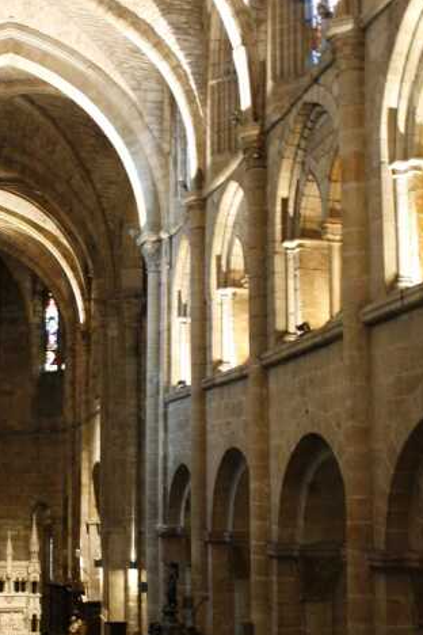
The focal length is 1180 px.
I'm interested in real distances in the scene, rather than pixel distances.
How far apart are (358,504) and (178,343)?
1233 cm

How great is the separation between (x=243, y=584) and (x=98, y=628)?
1643 cm

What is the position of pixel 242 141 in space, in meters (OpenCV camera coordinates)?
(0.50, -2.94, 19.94)

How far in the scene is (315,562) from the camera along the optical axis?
706 inches

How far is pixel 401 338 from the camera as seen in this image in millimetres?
13781

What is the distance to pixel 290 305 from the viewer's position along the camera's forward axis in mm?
18554

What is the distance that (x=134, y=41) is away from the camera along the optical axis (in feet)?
81.6

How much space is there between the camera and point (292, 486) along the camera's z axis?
18.1 m

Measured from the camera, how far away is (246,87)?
20139 millimetres

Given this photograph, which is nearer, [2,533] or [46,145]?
[46,145]

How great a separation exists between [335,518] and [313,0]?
318 inches

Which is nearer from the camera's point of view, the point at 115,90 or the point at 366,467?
the point at 366,467

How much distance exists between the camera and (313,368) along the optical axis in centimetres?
1681

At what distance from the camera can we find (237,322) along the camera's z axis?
22.6 metres

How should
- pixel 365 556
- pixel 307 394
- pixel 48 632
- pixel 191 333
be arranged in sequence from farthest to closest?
pixel 48 632 > pixel 191 333 > pixel 307 394 > pixel 365 556

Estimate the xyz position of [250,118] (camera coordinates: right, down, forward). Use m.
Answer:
(0.64, -3.30, 19.85)

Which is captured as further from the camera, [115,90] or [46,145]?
[46,145]

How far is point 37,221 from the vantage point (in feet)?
141

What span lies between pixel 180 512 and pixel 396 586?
40.0 feet

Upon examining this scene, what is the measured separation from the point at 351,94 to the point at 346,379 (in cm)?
364

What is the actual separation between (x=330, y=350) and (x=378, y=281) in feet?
6.24

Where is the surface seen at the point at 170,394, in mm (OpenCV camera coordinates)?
(-914, 1692, 25957)

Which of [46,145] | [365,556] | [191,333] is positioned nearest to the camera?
[365,556]
